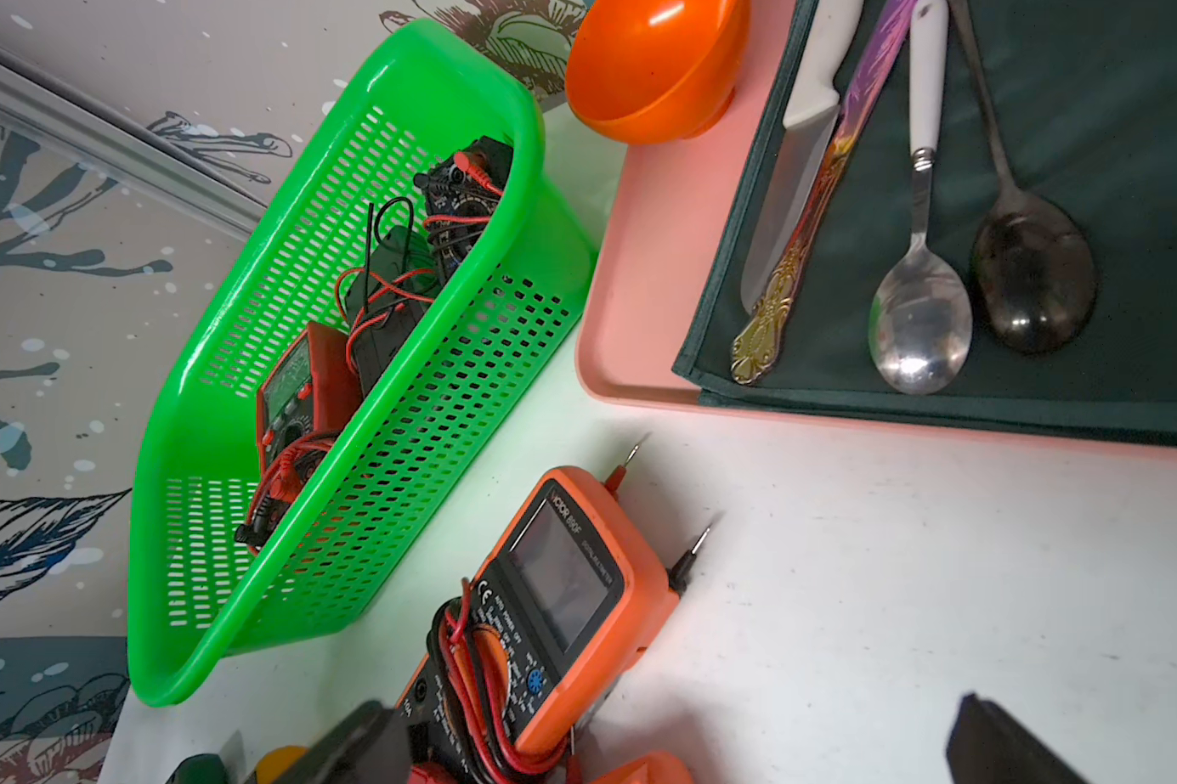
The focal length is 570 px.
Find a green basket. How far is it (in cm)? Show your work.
Pixel: (398, 465)
Endpoints: (131, 678), (533, 104)
Size in pixels = sqrt((533 - 131)^2 + (678 - 104)^2) = 701 px
Real size: about 36.8 cm
Depth = focal length * real size / size in pixels = 570 * 36.8 / 701 = 29.9 cm
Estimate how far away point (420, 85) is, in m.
0.398
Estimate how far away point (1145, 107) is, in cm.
20.1
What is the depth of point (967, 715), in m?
0.090
